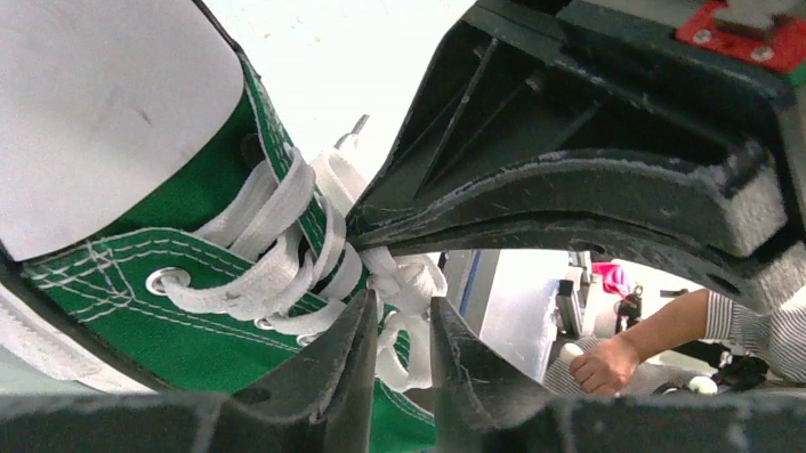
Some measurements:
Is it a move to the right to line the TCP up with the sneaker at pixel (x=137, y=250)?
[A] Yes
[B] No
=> B
